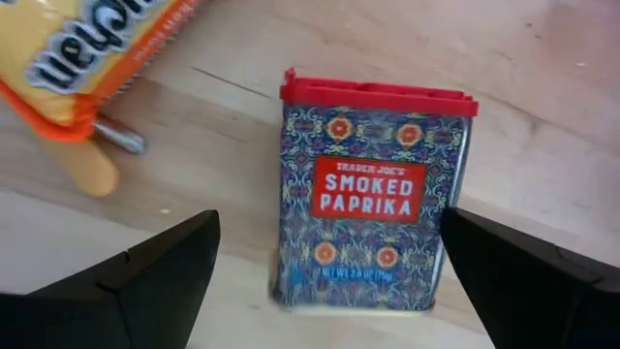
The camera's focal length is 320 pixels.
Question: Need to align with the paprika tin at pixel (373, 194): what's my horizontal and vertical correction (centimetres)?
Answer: 1.1 centimeters right, 1.1 centimeters up

